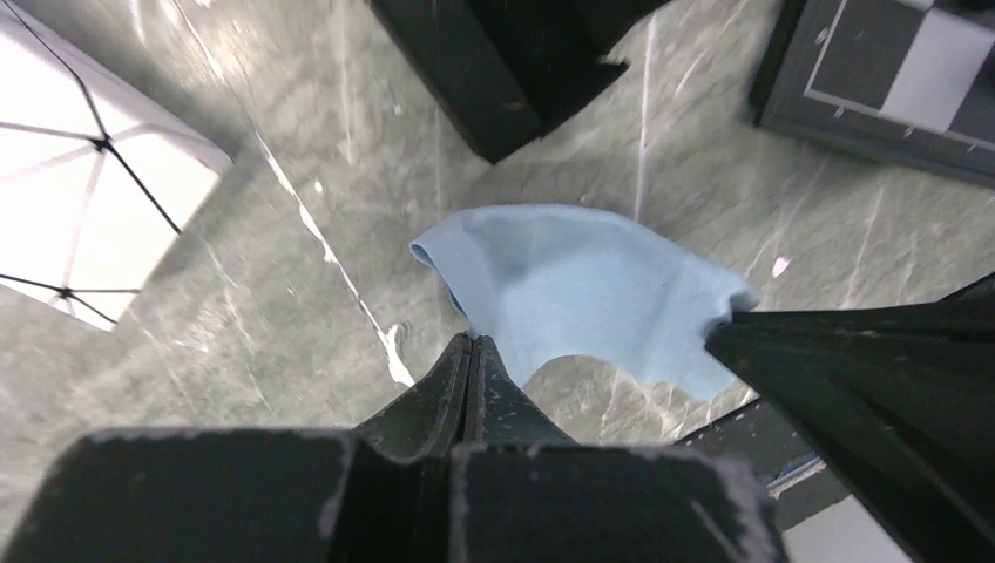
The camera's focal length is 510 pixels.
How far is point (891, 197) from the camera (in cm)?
23.5
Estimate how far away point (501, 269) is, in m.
0.148
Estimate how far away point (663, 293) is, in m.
0.163
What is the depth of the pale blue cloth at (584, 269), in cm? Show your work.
Physical span ≈ 4.7 cm
Edge pixels: (578, 354), (589, 209)
Span in the image = √((589 − 578)² + (354 − 209)²) = 145 px
Distance from the camera = focal length × physical span ÷ span in the image = 510 × 4.7 ÷ 145 = 16.5 cm
